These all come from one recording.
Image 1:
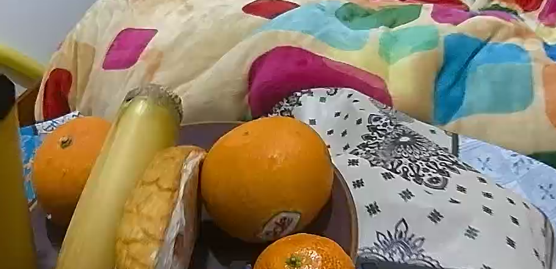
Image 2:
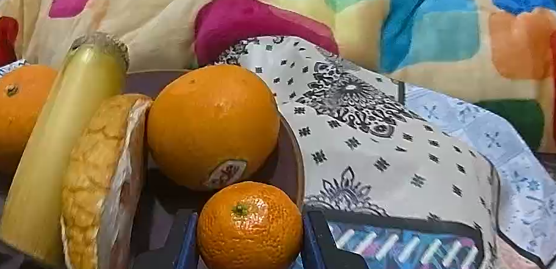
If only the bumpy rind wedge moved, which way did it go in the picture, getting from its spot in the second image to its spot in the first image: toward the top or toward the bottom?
toward the bottom

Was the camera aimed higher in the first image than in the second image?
yes

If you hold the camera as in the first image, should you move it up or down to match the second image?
down

